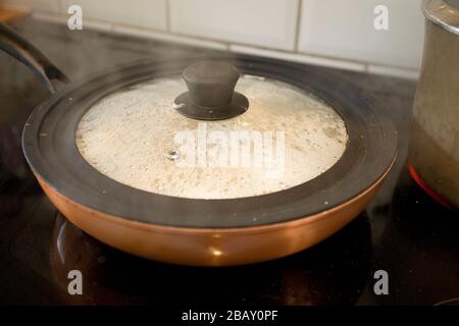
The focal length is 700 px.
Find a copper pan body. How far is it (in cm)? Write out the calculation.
Pixel: (210, 238)
Opposite edges: (66, 217), (363, 208)
Size in the image = sqrt((363 - 66)^2 + (217 - 208)^2) = 297 px
True size ≈ 20.8 cm
Distance from the camera = focal length * true size / size in the image = 700 * 20.8 / 297 = 49.0 cm
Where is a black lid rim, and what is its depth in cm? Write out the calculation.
Pixel: (194, 212)
Opposite edges: (26, 151), (393, 154)
Size in the image = sqrt((393 - 26)^2 + (154 - 151)^2) = 367 px
True size ≈ 27.7 cm
Distance from the camera = focal length * true size / size in the image = 700 * 27.7 / 367 = 52.8 cm
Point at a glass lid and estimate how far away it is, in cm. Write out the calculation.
Pixel: (211, 136)
Opposite edges: (77, 133), (346, 136)
Size in the image = sqrt((346 - 77)^2 + (136 - 133)^2) = 269 px
True size ≈ 21.7 cm
Distance from the camera = focal length * true size / size in the image = 700 * 21.7 / 269 = 56.5 cm
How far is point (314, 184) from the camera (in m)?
0.52
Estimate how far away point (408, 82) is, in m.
0.78
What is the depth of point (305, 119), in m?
0.59
